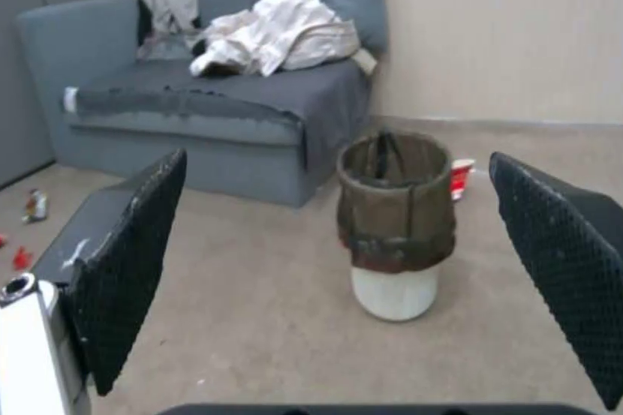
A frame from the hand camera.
Query: Before the grasp: does the trash can near (394, 223) fit within a 0.58 m grip aperture?
Result: Yes.
